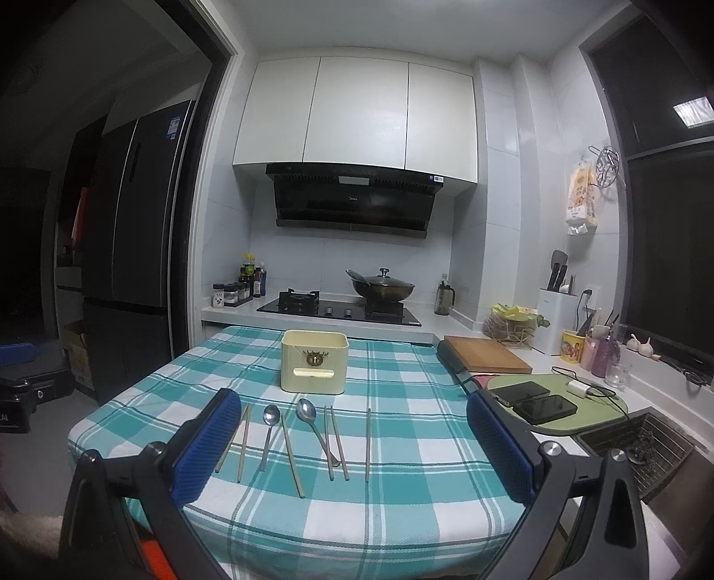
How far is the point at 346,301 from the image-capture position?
168.3 cm

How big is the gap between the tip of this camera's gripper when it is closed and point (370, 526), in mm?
293

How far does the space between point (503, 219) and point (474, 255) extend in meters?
0.240

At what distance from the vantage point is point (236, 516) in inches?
10.22

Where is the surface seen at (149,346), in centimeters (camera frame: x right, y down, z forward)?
(-102.8, 19.2, 109.9)

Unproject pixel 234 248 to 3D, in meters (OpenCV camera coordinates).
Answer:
(-0.664, -0.338, 1.417)

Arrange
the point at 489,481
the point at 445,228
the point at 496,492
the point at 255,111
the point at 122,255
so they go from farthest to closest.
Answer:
the point at 445,228 → the point at 255,111 → the point at 122,255 → the point at 489,481 → the point at 496,492

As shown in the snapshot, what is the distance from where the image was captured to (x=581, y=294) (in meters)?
0.810

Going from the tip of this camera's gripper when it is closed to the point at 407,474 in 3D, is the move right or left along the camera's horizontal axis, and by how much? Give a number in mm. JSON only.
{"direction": "right", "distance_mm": 89}

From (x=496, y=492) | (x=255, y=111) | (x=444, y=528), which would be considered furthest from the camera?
(x=255, y=111)

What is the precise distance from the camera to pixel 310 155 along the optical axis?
1188mm

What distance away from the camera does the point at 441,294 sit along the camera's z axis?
5.087ft

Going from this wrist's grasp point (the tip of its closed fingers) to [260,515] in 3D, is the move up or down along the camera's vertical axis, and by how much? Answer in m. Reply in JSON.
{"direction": "down", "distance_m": 0.238}

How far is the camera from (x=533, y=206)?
97.5cm

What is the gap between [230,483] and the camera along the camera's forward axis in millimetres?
321

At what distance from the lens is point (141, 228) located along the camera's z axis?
1012 millimetres

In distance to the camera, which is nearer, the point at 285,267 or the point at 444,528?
the point at 444,528

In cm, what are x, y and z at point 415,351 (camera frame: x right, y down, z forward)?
(24.4, 16.6, 103.6)

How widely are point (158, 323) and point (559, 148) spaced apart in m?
2.089

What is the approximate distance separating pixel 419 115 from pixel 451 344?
115.1 cm

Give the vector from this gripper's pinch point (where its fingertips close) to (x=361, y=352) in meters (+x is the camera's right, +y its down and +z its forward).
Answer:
(0.030, 0.122, 0.855)

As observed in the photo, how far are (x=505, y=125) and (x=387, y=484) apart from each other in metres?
1.555

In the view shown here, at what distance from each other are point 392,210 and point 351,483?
137.6 cm

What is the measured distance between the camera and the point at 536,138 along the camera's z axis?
0.861 meters

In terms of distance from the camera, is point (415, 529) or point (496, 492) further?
point (496, 492)

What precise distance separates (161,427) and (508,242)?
143.3cm

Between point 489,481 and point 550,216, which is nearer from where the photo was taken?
point 489,481
